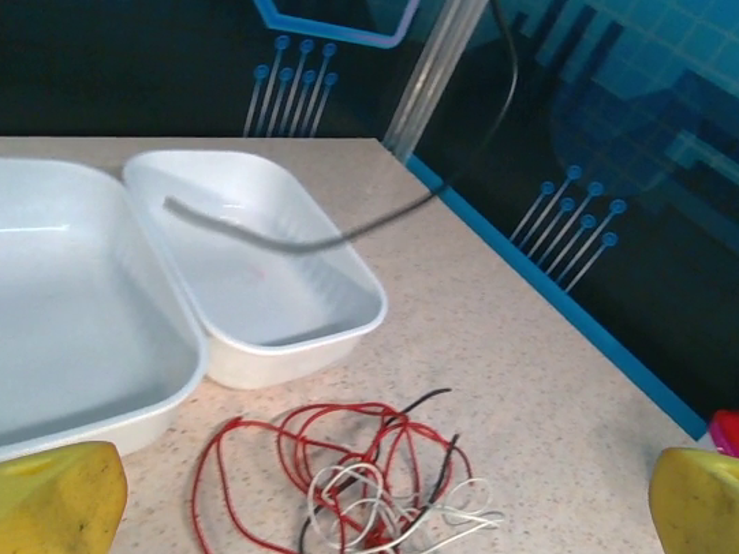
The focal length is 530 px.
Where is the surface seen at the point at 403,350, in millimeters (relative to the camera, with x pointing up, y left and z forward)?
(-70, -33, 506)

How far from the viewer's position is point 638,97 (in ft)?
2.050

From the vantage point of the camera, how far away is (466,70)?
0.785 m

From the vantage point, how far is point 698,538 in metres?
0.080

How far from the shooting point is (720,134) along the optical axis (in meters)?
0.572

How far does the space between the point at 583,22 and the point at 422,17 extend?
0.718ft

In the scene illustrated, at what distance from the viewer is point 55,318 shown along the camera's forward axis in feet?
1.260

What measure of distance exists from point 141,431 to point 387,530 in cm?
17.5

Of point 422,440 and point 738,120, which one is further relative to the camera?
point 738,120

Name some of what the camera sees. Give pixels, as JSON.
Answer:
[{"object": "white strands", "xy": [351, 479]}]

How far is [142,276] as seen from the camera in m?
0.401

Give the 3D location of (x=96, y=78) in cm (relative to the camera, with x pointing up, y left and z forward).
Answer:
(20.0, 27.5, 53.8)

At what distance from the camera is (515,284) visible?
0.681 m

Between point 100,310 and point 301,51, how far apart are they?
420 millimetres

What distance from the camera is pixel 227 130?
680 mm

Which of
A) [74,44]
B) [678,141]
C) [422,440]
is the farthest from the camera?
[678,141]

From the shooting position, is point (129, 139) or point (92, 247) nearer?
point (92, 247)

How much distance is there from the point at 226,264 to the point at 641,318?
51.3 centimetres
